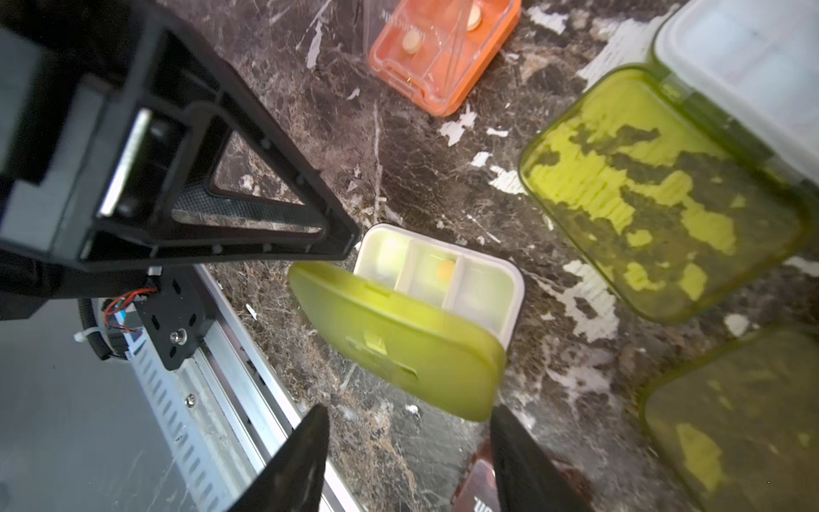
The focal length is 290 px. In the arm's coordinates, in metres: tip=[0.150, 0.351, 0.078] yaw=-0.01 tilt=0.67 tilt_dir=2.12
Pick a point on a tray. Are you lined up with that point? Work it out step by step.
Tray: at (482, 283)
Where the gripper would land if lowered straight down: (457, 365)
Gap right in the picture ≈ 0.017 m
Gap up in the picture ≈ 0.042 m
Picture right, in the arm's axes = (cos(yaw), sin(yaw)) = (cos(-0.01), sin(-0.01)) = (1.000, -0.010)
Picture up, in the arm's axes = (-sin(yaw), cos(yaw)) = (0.010, 1.000)
Move = gap right * picture right + gap up * picture up = 0.017 * (1.000, -0.010) + 0.042 * (0.010, 1.000) = (0.017, 0.042) m
Target = tip + move = (0.150, 0.351) + (0.017, 0.042) = (0.167, 0.393) m
Distance to move = sqrt(0.017^2 + 0.042^2) = 0.045 m
Lined up (within 0.02 m)? 0.045 >= 0.02, so no
